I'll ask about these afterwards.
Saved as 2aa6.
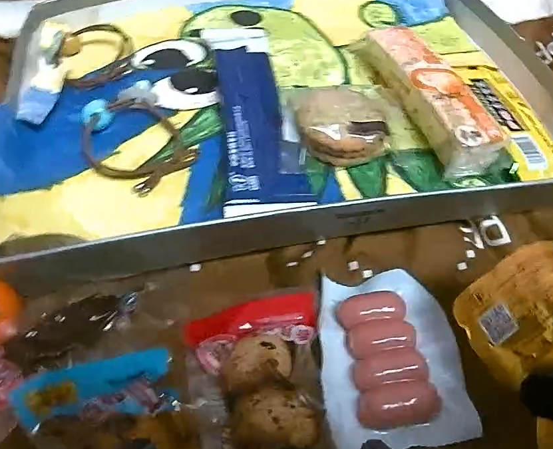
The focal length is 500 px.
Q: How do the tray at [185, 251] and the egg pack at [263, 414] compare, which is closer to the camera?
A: egg pack
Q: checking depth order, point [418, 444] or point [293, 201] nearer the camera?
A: point [418, 444]
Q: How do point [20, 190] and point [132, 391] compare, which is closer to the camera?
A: point [132, 391]
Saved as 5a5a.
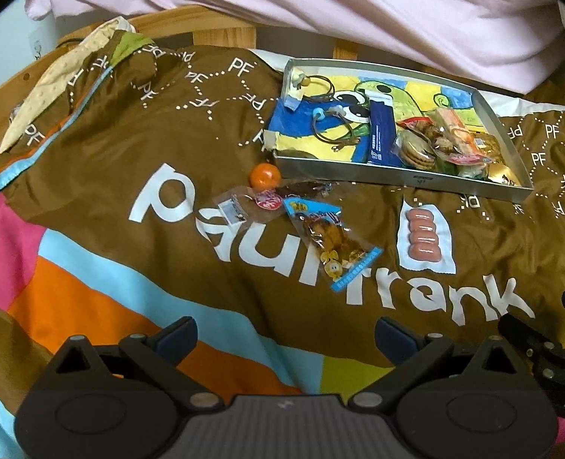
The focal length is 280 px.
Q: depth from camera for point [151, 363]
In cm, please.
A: 7.0
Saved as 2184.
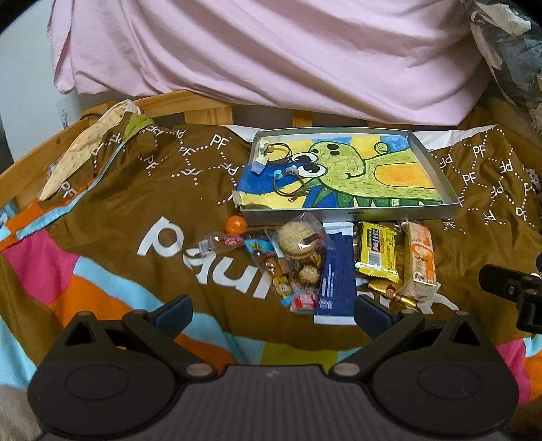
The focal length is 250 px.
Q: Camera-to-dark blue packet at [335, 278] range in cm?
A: 27.3
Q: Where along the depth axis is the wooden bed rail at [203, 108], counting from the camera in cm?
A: 52.0
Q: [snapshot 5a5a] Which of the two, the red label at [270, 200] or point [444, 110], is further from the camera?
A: point [444, 110]
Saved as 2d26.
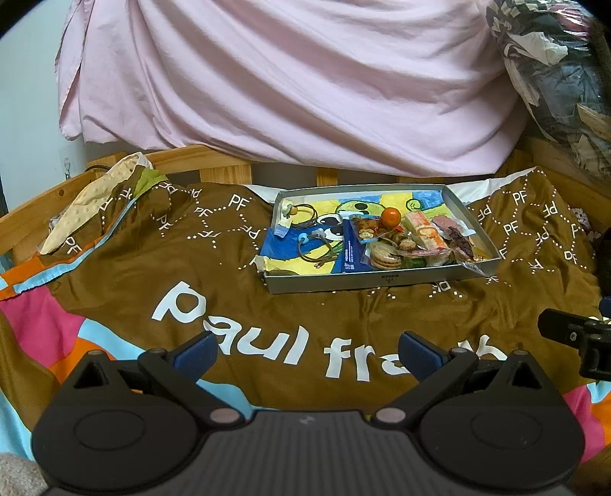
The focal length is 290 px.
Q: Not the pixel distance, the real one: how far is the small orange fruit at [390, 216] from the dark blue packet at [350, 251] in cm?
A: 8.8
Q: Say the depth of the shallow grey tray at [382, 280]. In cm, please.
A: 37.3
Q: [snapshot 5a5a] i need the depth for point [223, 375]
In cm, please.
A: 15.4
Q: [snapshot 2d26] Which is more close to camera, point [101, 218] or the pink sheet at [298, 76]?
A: point [101, 218]
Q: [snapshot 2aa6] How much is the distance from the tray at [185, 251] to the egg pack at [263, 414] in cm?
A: 8.6
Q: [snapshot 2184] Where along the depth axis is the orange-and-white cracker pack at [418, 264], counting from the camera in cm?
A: 25.5
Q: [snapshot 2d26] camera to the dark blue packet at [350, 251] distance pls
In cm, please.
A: 42.9
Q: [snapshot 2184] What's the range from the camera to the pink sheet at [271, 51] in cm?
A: 40.5
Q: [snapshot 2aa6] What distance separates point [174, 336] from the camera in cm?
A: 19.8
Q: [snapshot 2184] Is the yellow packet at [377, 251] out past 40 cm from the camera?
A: No.
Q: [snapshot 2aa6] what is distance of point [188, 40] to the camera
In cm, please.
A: 34.2
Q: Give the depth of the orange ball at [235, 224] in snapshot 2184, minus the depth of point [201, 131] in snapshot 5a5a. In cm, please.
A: 6.5
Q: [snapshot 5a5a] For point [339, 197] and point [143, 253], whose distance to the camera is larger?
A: point [339, 197]
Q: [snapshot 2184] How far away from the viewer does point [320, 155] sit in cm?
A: 48.4
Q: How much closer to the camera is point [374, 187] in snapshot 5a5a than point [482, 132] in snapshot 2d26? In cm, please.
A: 21.6
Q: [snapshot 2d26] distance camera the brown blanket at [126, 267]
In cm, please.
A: 31.7
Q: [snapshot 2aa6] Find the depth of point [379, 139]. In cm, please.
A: 26.2
